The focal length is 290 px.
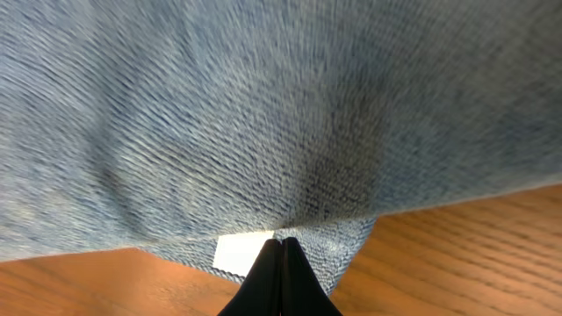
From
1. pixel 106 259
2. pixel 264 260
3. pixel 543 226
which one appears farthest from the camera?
pixel 106 259

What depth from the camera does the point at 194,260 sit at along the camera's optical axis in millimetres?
125

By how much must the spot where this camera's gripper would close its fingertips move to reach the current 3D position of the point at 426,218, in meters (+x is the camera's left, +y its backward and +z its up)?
(-0.055, -0.009, 0.012)

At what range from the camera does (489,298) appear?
119 millimetres

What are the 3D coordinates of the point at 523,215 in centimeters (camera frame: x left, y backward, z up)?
(-8.5, -9.8, -2.0)

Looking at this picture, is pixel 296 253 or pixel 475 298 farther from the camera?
pixel 475 298

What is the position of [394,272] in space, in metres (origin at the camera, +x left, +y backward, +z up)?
(-0.049, -0.119, -0.049)

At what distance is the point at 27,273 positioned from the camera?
0.528 ft

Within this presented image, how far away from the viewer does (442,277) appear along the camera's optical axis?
11.7 centimetres

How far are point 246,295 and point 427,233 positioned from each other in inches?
3.10

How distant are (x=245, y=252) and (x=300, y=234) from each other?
2.5 cm

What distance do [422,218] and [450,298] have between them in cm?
4.7

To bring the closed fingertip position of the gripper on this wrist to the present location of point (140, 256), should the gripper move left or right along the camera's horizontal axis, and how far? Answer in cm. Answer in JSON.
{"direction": "left", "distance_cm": 6.7}

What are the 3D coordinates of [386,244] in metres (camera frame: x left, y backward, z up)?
(-0.043, -0.113, -0.035)

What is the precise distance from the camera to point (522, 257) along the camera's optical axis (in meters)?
0.106

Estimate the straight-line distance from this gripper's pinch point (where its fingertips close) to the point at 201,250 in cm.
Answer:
4.3

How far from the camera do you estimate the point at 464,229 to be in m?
0.104

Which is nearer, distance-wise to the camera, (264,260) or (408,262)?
(264,260)

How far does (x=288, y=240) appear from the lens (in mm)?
89

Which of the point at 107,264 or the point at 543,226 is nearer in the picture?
the point at 543,226

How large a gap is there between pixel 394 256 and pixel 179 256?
0.092m

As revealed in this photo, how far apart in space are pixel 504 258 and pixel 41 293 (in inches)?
9.45

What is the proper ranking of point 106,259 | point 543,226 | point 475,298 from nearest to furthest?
point 543,226, point 475,298, point 106,259

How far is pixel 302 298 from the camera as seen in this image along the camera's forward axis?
5.9cm

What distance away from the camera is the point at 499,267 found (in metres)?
0.110

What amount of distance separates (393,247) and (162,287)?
11.7 cm

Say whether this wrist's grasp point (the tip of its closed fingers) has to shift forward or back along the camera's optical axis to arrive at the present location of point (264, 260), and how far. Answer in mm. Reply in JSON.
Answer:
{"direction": "back", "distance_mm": 18}
